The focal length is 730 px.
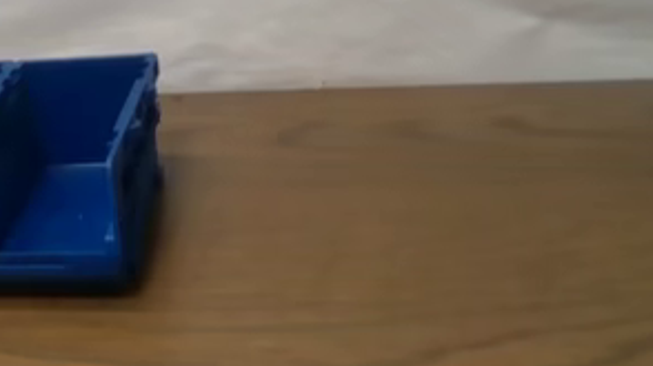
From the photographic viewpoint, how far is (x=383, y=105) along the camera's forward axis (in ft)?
1.945

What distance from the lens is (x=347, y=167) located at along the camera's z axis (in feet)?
1.662

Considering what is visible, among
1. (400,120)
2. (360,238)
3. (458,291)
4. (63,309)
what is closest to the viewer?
(63,309)

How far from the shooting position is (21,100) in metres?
0.446

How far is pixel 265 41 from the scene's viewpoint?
1.934 feet

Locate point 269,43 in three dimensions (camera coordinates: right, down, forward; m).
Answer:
(-0.047, -0.113, 0.590)

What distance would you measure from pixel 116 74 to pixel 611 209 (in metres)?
0.318

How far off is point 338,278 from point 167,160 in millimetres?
178

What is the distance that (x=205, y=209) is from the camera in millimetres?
458

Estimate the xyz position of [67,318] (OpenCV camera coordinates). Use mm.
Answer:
(-134, 71, 362)

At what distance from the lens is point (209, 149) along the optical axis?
0.527m

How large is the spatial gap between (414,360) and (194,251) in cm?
14.1

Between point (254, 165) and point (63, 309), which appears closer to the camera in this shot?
point (63, 309)

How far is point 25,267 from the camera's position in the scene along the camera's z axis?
35.1cm

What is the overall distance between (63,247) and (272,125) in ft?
0.678

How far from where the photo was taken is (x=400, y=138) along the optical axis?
0.544m

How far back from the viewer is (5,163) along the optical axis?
41.9cm

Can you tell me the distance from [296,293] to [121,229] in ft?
0.325

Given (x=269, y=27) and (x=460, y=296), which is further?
(x=269, y=27)

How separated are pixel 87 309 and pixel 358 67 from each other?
1.061 ft

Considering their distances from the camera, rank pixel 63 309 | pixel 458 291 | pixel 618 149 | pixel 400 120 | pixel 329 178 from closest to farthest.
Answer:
pixel 63 309 → pixel 458 291 → pixel 329 178 → pixel 618 149 → pixel 400 120

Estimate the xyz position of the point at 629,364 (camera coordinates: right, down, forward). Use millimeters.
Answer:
(134, 82, 354)

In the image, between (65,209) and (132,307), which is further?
(65,209)
